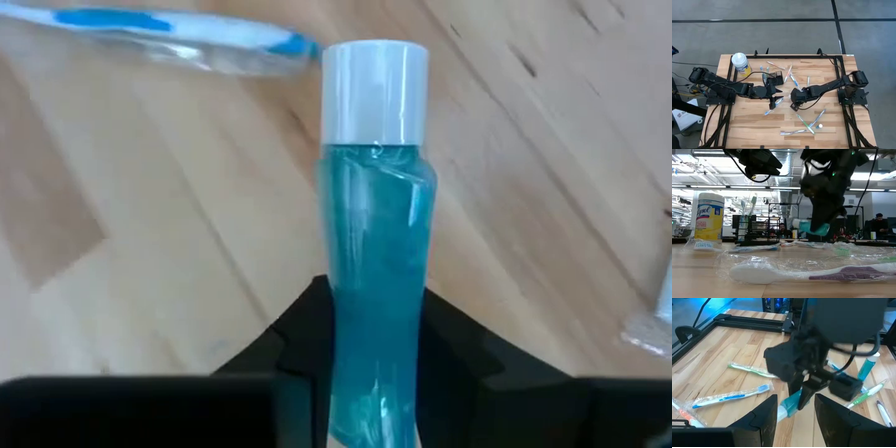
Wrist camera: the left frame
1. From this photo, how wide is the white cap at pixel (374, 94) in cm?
2.0
